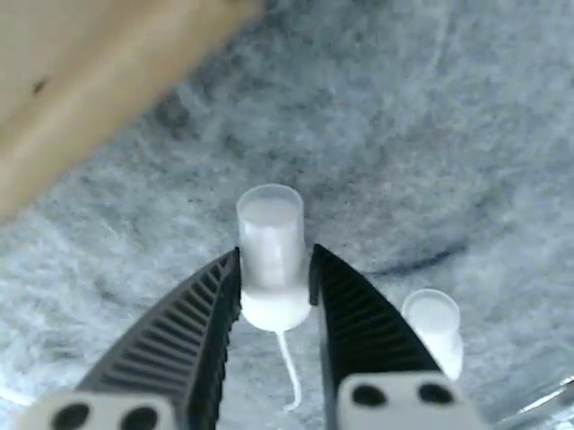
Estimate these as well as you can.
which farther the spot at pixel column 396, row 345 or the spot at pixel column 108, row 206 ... spot at pixel column 108, row 206
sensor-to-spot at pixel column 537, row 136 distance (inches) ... 4
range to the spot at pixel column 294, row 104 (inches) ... 4
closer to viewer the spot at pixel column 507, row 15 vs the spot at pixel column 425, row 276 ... spot at pixel column 507, row 15
